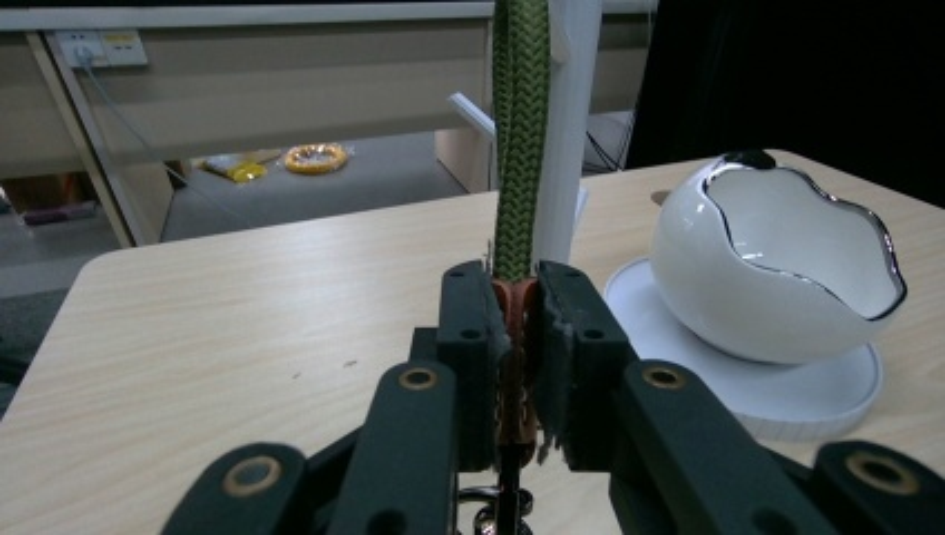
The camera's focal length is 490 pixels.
(1) Where, right or left, would the white egg-shaped bowl @ column 778, row 277 be in a top-bottom flipped copy of the picture?
Solution: right
(2) For someone facing the lens head-on, which arm, right or left, would have to reach across their body to touch the wall socket strip?
Solution: left
